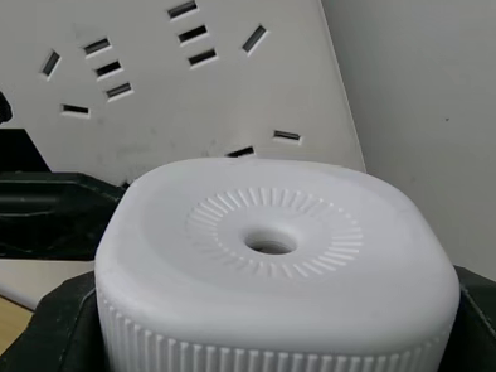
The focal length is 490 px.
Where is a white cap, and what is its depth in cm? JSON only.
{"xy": [277, 296], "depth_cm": 6.6}
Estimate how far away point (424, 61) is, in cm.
15.1
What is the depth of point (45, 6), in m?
0.116
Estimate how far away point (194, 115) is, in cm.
13.4
